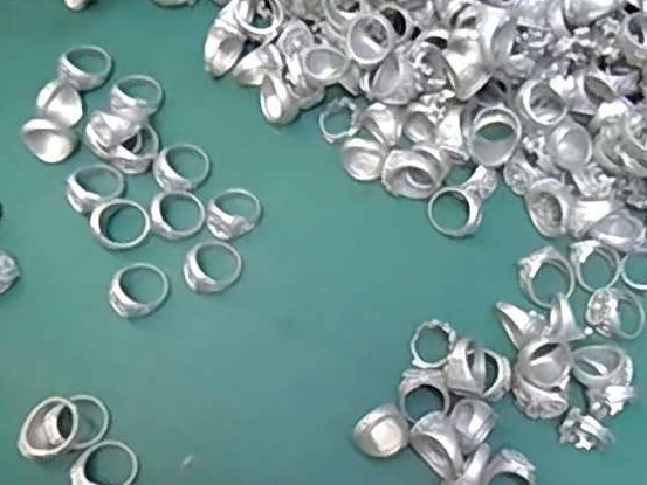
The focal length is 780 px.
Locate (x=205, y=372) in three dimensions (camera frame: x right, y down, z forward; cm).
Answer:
(-5.7, 6.3, 38.1)

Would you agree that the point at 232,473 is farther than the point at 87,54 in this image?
No

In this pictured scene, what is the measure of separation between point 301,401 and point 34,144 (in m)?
0.193

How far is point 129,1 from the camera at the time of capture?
1.513ft

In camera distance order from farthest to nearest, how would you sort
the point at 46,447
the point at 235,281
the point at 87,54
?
1. the point at 87,54
2. the point at 235,281
3. the point at 46,447

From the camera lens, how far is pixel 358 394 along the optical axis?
0.373 meters

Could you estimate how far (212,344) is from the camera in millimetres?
386

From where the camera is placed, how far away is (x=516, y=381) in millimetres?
363

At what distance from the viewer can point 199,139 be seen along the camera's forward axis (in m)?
0.427

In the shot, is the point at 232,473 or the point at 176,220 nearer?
the point at 232,473

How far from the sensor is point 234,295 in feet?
1.288

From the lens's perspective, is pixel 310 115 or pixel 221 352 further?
pixel 310 115

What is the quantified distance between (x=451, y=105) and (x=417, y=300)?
103mm

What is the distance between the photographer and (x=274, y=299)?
39.3cm

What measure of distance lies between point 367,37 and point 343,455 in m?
0.215

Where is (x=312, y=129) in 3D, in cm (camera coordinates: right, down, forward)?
(-0.6, -6.2, 42.8)

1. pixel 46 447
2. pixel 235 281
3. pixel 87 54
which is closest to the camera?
pixel 46 447

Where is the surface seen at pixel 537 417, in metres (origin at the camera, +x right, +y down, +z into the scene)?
(0.101, 0.083, 0.364)

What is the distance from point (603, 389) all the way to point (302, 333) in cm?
14.6

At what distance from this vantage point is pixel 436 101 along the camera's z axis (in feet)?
1.310

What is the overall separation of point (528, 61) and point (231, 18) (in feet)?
0.532

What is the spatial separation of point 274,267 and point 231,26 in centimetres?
13.6

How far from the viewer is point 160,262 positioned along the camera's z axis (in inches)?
15.66
